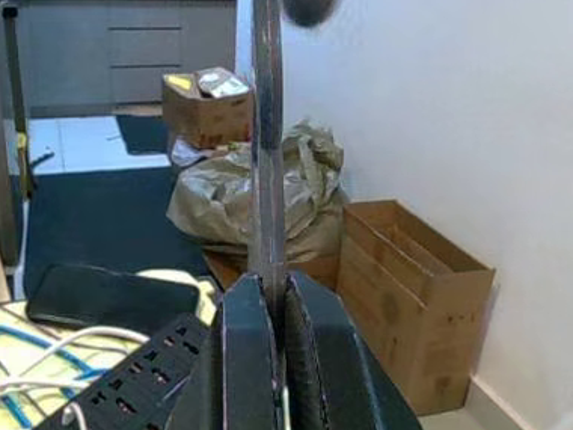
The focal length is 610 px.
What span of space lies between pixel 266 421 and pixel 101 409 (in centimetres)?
38.1

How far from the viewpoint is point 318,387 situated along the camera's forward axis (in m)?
0.078

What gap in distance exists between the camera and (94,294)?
0.612 m

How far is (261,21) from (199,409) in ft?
0.181

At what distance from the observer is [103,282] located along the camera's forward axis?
0.631 metres

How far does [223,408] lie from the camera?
73 mm

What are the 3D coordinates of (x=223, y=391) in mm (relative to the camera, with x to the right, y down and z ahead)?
(-8, 22, 75)

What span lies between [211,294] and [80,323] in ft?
0.489

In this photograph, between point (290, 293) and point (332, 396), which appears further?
point (290, 293)

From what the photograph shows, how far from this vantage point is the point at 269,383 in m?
0.076

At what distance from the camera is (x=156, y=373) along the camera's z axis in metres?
0.464

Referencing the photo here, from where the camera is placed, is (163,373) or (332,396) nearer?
(332,396)

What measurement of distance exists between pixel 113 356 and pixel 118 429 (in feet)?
0.451

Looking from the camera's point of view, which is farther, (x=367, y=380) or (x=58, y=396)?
(x=58, y=396)

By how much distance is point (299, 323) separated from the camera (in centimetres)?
9.2

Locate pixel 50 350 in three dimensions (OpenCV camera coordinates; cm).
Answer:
(-20.5, 11.8, 51.2)

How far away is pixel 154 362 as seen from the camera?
467mm

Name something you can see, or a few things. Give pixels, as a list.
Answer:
- thin wire (266, 79)
